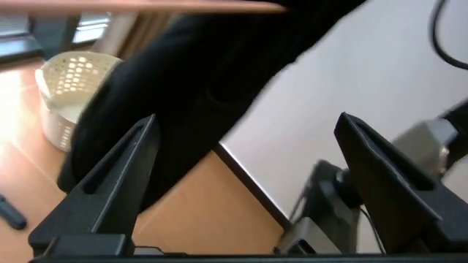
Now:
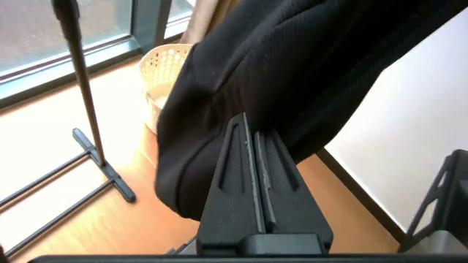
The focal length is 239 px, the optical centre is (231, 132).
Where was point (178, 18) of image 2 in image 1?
[89, 23]
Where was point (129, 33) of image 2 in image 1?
[26, 31]
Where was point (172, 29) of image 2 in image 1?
[83, 34]
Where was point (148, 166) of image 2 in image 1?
[46, 185]
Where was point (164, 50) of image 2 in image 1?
[74, 57]
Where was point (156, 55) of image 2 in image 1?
[63, 61]
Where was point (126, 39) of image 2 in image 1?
[22, 37]
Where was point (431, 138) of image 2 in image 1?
[314, 151]
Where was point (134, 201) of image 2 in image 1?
[23, 227]
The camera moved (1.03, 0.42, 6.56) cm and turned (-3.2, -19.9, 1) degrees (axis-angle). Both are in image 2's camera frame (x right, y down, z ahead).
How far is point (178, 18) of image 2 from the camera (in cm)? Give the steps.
In image 1: (89, 23)
Lens distortion: small
Without the rotation = (89, 23) rotated by (3.2, 19.9, -1) degrees = (182, 23)
Disparity in y = 23 - 18 = 5 px, too small to triangulate
Estimated depth ~ 155.4 cm
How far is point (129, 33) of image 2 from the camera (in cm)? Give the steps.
In image 1: (26, 31)
Lens distortion: small
Without the rotation = (26, 31) rotated by (3.2, 19.9, -1) degrees = (137, 38)
Disparity in x = 137 - 129 = 8 px, too small to triangulate
Estimated depth ~ 134.4 cm
